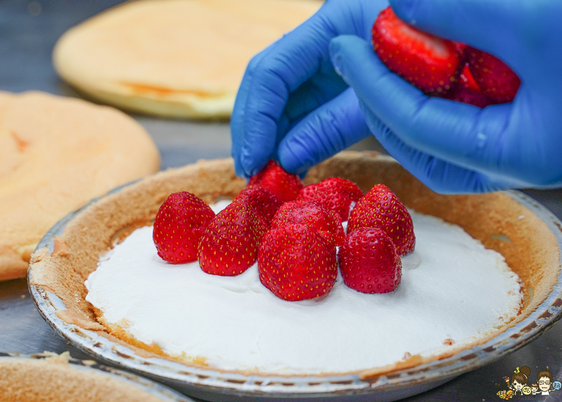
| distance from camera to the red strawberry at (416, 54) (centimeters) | 28.7 |
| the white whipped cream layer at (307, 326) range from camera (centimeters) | 31.6 |
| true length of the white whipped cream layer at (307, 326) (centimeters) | 18.2 |
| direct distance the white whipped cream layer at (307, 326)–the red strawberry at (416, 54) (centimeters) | 11.5 |
